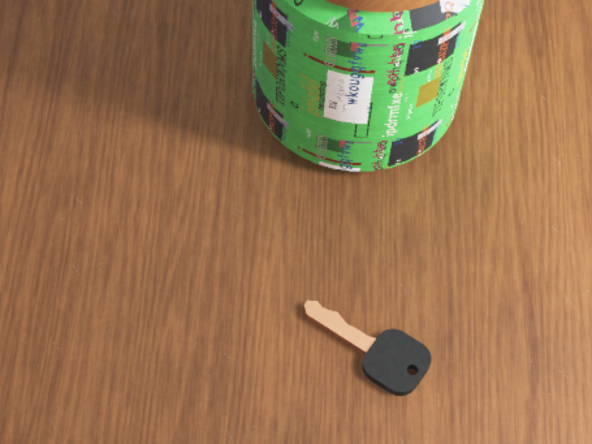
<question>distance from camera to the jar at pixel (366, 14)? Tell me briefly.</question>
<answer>38 centimeters or so.</answer>
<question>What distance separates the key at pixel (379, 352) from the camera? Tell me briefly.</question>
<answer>I'd estimate 42 centimeters.</answer>
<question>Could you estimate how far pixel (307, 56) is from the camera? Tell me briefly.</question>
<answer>Maybe 40 centimeters.</answer>
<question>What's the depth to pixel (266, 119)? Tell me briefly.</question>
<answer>Roughly 46 centimeters from the viewpoint.</answer>
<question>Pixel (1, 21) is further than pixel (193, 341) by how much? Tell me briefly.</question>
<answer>It's 7 centimeters deeper.</answer>
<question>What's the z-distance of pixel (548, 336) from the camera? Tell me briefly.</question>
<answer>It's roughly 43 centimeters from the lens.</answer>
